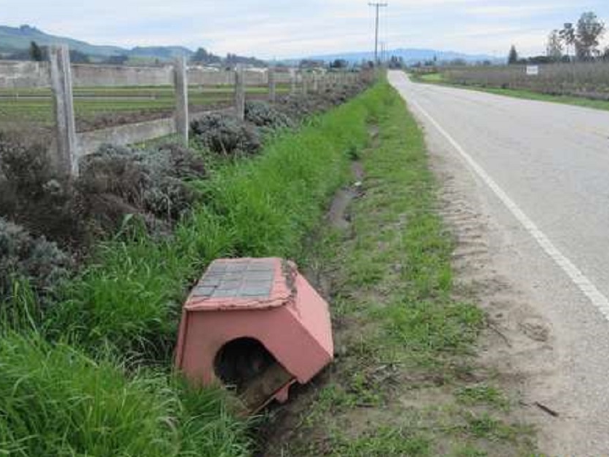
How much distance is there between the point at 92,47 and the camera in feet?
185

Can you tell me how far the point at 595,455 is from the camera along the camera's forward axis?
124 inches

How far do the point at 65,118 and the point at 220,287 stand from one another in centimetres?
201

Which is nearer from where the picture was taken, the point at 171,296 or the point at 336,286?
the point at 171,296

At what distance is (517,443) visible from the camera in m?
3.30

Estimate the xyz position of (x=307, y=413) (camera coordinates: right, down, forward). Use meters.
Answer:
(0.02, 0.97, 3.90)

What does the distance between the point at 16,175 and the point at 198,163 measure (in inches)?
118

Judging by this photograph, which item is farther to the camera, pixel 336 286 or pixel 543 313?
pixel 336 286

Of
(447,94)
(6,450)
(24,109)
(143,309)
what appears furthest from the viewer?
(447,94)

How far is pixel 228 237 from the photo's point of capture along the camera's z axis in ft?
19.5

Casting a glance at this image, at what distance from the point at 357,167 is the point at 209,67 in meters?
3.51

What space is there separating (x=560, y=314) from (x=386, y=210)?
3841 mm

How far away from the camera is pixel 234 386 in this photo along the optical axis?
4.12 metres

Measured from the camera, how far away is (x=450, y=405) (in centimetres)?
368

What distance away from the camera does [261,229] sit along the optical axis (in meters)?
6.48

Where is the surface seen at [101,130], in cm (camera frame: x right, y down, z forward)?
(-170, -82, 640)

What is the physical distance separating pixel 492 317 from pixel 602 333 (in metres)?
0.70

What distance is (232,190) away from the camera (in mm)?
6958

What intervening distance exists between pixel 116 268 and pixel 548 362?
2629 mm

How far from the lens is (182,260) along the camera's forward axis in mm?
5292

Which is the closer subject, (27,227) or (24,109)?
(27,227)

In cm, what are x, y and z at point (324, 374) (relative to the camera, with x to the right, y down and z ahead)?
(12, 84, 430)

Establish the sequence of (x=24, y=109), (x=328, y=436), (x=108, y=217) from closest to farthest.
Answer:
(x=328, y=436)
(x=108, y=217)
(x=24, y=109)
